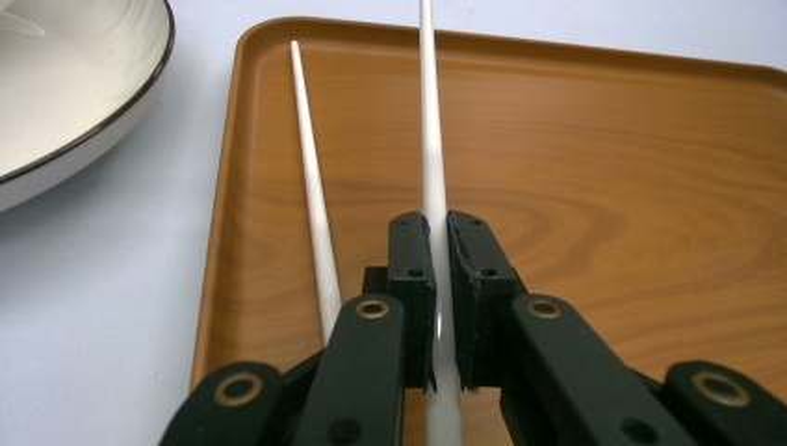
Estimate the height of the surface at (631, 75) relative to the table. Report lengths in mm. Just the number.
0
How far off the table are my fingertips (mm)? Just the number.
25
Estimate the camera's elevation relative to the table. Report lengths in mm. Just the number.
115
